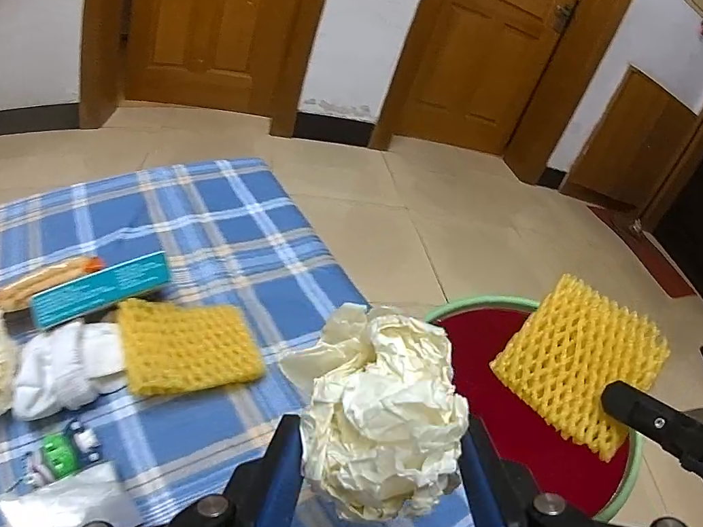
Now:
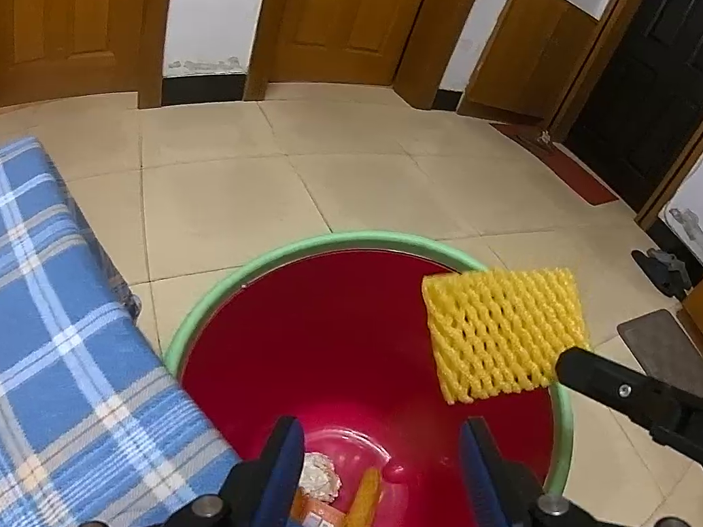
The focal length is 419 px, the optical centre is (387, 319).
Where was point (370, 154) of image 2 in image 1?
[480, 221]
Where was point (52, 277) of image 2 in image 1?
[321, 284]
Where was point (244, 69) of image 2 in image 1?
[373, 119]
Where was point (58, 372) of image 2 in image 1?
hidden
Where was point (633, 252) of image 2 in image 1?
[702, 348]
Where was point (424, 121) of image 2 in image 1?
[530, 196]
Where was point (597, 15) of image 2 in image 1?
[697, 110]
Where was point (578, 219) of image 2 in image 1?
[657, 310]
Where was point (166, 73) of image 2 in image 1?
[301, 107]
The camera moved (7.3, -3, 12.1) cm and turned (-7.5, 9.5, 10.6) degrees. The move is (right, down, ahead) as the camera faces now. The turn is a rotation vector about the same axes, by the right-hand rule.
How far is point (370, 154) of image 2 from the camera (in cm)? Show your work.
In image 1: (480, 221)
Lens distortion: too large to triangulate
Depth ≈ 149.2 cm
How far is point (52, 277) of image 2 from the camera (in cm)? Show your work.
In image 1: (321, 284)
Lens distortion: too large to triangulate
Depth ≈ 17.1 cm
